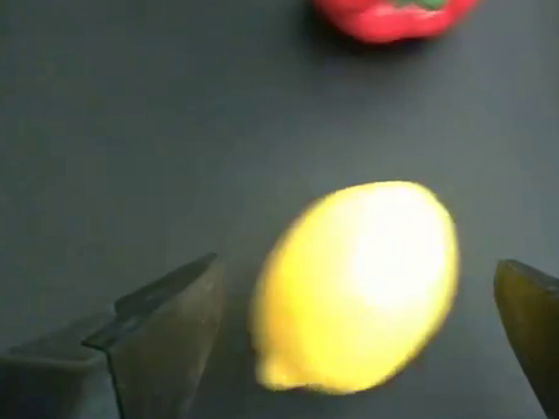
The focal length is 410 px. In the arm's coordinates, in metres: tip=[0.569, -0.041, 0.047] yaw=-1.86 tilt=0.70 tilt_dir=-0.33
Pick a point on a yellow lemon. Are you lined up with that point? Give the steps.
Yellow lemon: pixel (356, 287)
Going straight down, the gripper lands at: (367, 271)
Gap right in the picture ≈ -0.004 m
Gap up in the picture ≈ -0.004 m
Picture right, in the arm's axes = (cos(yaw), sin(yaw)) = (cos(-1.86), sin(-1.86)) = (-0.285, -0.958)
Picture up, in the arm's axes = (-sin(yaw), cos(yaw)) = (0.958, -0.285)
Move = gap right × picture right + gap up × picture up = -0.004 × (-0.285, -0.958) + (-0.004) × (0.958, -0.285) = (-0.003, 0.005) m
Goal = tip + move = (0.569, -0.041) + (-0.003, 0.005) = (0.566, -0.036) m
Distance to move = √((-0.003)² + 0.005²) = 0.006 m
Lined up (within 0.02 m)? 0.006 < 0.02, so yes
